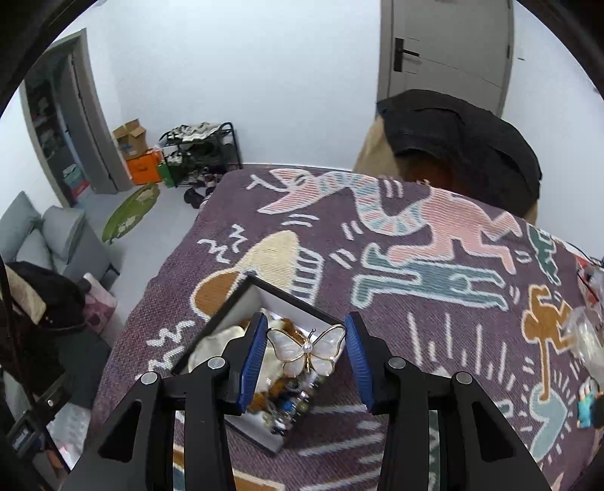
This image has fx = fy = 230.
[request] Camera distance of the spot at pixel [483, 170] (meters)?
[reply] 0.392
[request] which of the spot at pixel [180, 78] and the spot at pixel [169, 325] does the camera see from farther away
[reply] spot at pixel [180, 78]
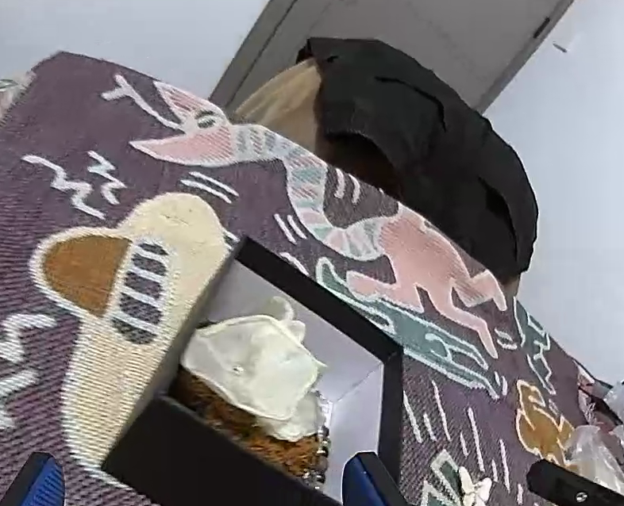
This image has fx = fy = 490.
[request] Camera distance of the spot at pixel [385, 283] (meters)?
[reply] 0.437
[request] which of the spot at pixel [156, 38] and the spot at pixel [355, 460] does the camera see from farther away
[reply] spot at pixel [156, 38]
